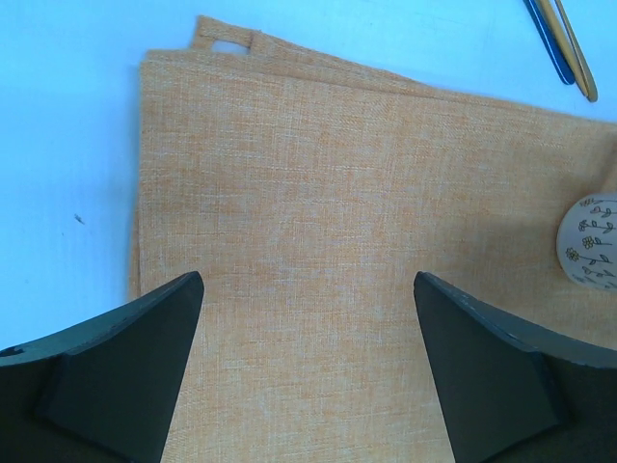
- camera range to the spot at pixel 267,423 (centimeters): 28.0
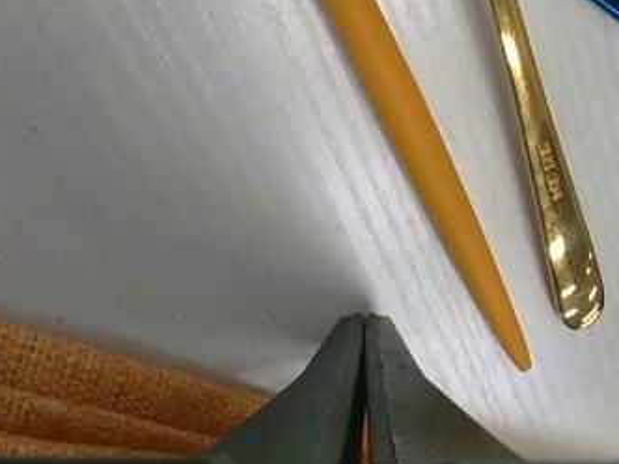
- camera range to the spot at pixel 524,336 (centimeters): 16.2
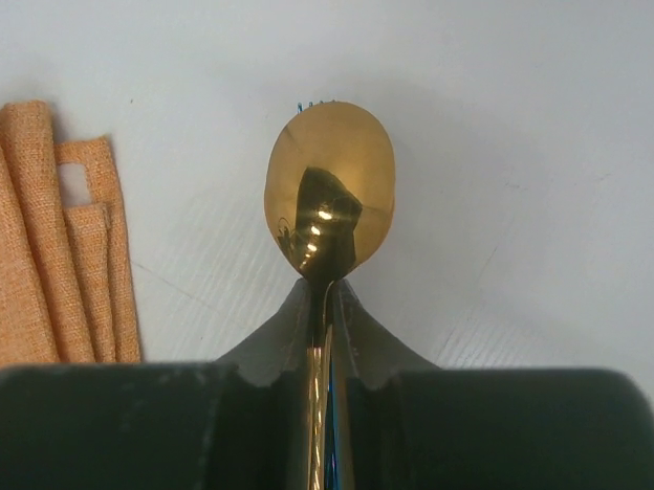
- camera range to the spot at pixel 7,208 (centimeters): 20.4
